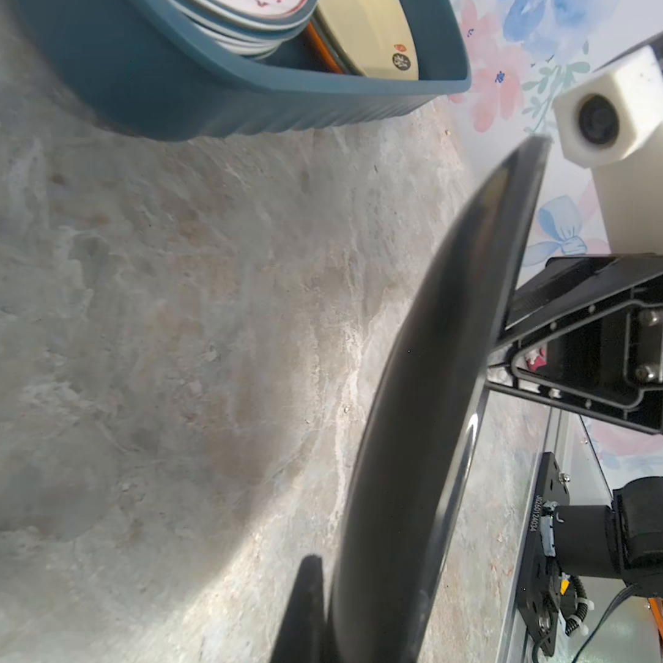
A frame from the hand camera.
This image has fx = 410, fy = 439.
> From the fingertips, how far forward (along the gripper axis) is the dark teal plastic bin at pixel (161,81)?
9.9cm.
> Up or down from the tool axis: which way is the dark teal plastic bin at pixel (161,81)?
Up.
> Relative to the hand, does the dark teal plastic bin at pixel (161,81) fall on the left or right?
Left.
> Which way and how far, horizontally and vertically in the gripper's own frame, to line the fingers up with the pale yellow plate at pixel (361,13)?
0.9cm to the right, 16.1cm up.
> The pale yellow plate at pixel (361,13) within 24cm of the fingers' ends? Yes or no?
No.
